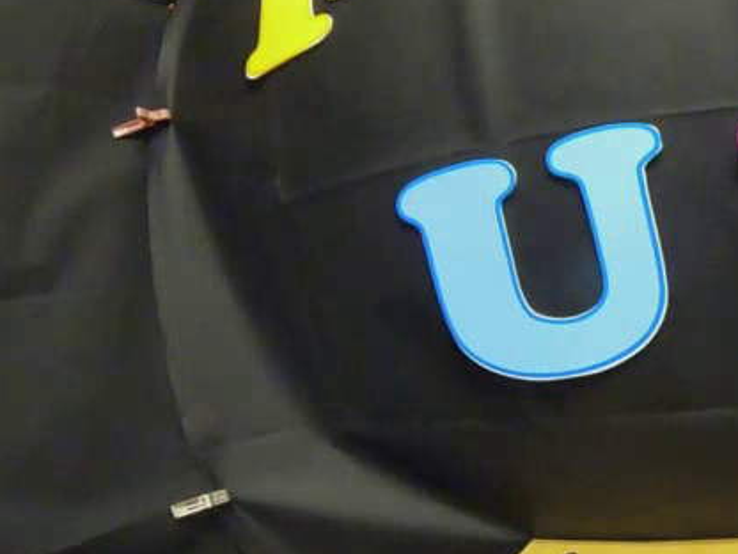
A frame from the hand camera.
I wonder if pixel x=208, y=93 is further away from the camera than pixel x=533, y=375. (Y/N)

Y

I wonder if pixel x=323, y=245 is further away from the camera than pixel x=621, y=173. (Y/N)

Y

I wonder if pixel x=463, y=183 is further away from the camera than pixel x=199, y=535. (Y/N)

N

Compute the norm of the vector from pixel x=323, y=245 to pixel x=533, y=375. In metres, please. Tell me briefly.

roughly 0.365 m

